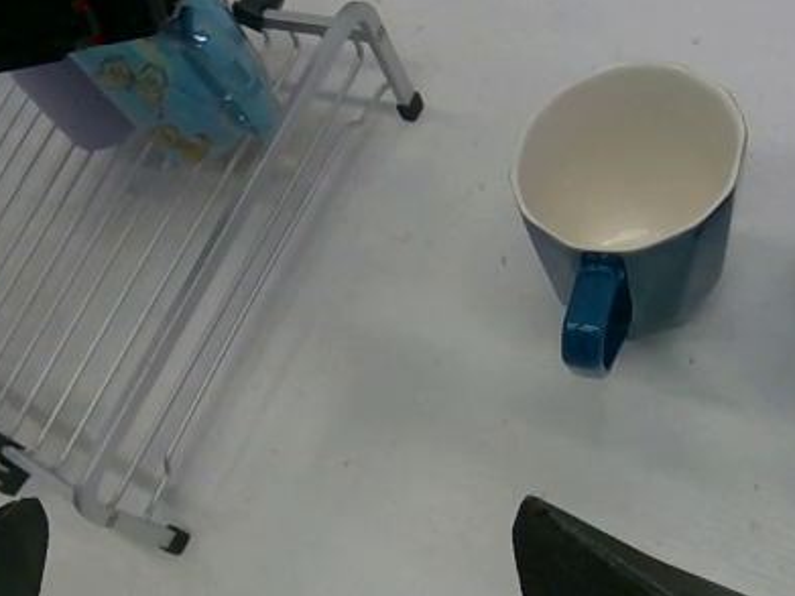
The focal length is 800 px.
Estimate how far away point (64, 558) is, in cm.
48.4
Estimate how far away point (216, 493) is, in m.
0.454
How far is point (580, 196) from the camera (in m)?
0.305
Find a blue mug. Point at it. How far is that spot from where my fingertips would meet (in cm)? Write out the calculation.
Where the fingertips would meet: pixel (275, 495), depth ≈ 14.9 cm
Blue mug: pixel (625, 173), depth ≈ 30.1 cm
Ahead = object depth - fingertip depth = 30.1 - 14.9 = 15.2 cm
Right of the fingertips ≈ 13.1 cm
Down from the fingertips ≈ -10.3 cm
Straight-line distance = sqrt(ahead^2 + right^2 + down^2) = sqrt(15.2^2 + 13.1^2 + (-10.3)^2) = 22.6 cm
